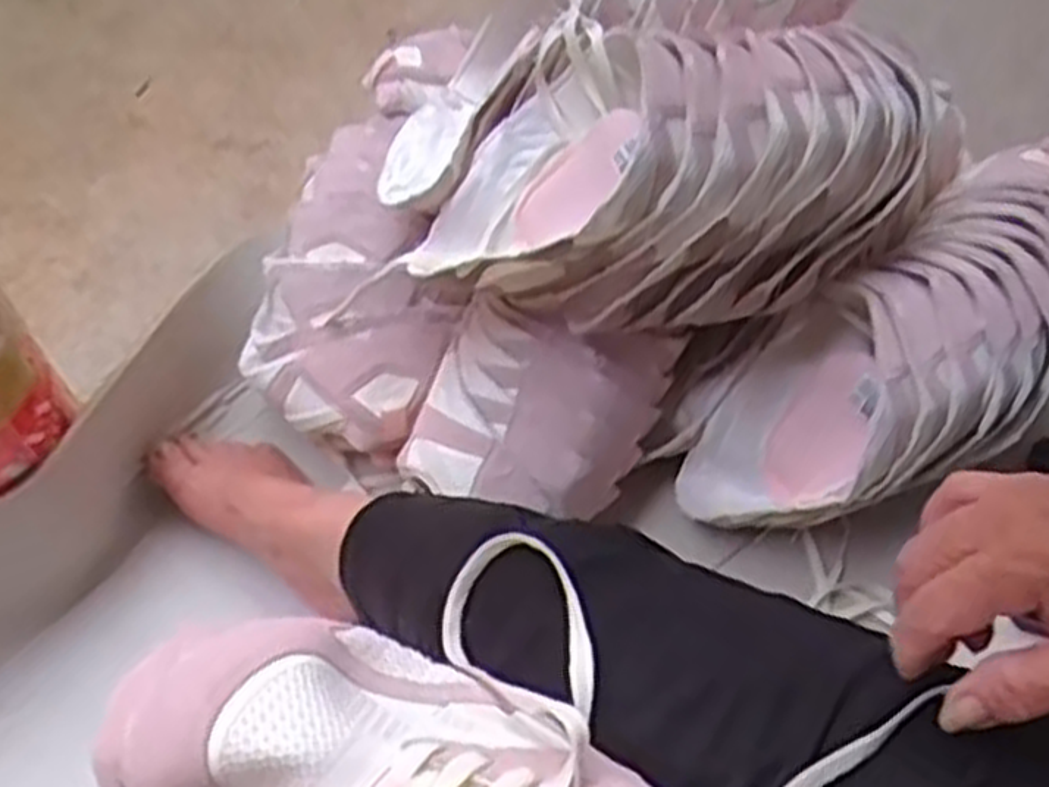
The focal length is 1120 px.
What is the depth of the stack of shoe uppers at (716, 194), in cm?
73.4
